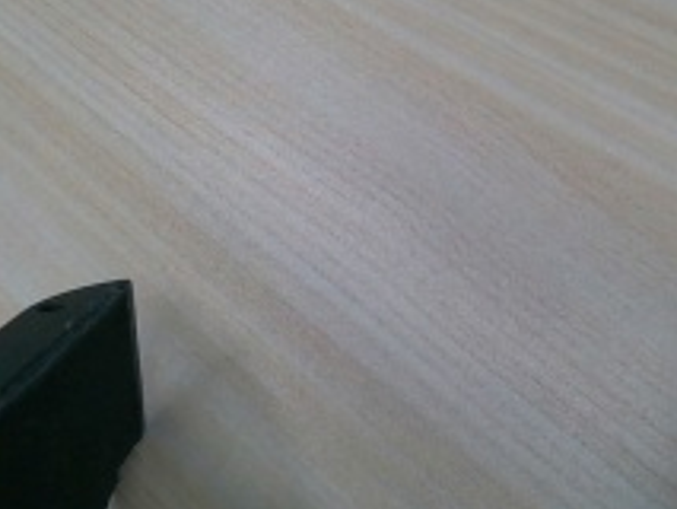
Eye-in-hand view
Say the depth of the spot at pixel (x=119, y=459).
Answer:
8.9 cm, roughly.
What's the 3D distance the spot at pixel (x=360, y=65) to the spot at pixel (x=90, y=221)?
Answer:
About 5.6 cm apart.
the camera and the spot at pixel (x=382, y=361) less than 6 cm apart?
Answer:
no
